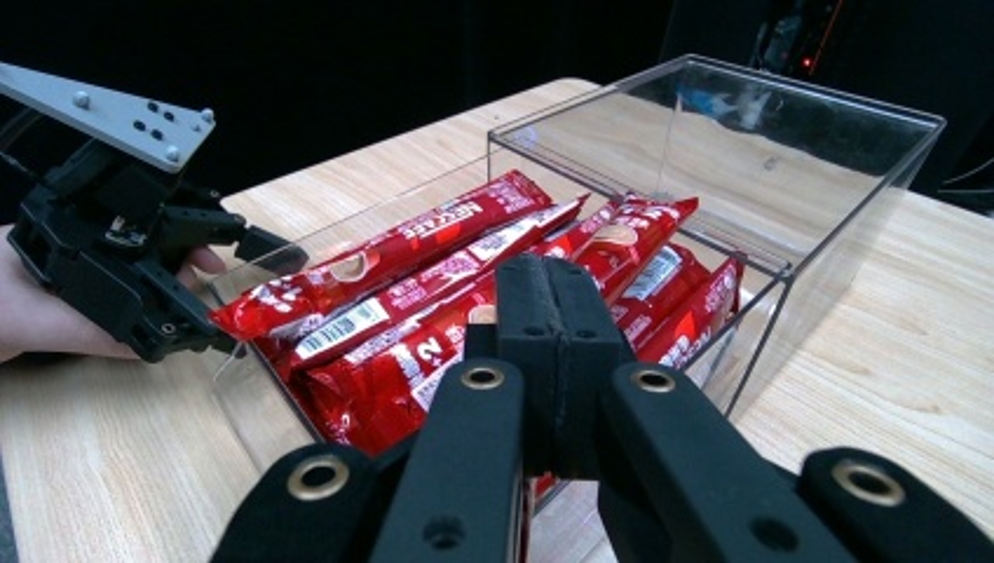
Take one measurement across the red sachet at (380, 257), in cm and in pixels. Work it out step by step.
True span ~ 1.7 cm
Edges: (372, 239), (391, 280)
Span in pixels = sqrt((391 - 372)**2 + (280 - 239)**2) = 45 px
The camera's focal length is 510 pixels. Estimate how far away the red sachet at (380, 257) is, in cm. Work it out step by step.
Distance from the camera = focal length * true span / span in pixels = 510 * 1.7 / 45 = 19.3 cm
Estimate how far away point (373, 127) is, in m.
1.253
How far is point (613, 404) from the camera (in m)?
0.071
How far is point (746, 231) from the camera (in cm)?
37.7
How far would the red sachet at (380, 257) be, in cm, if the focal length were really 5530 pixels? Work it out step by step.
Distance from the camera = focal length * true span / span in pixels = 5530 * 1.7 / 45 = 208.9 cm
